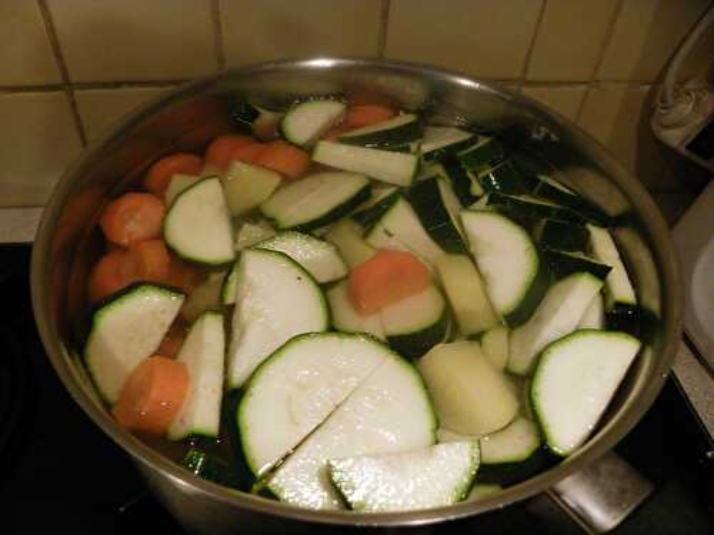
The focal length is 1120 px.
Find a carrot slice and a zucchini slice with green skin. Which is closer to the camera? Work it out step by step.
Carrot slice: at (386, 280), depth: about 45.1 cm
Zucchini slice with green skin: at (359, 432), depth: about 40.7 cm
Compare the depths: 40.7 < 45.1
Closer: zucchini slice with green skin
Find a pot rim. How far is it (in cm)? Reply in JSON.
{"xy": [367, 520], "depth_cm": 35.5}
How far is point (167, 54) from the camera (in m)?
0.51
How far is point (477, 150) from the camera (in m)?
0.51
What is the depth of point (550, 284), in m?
0.47
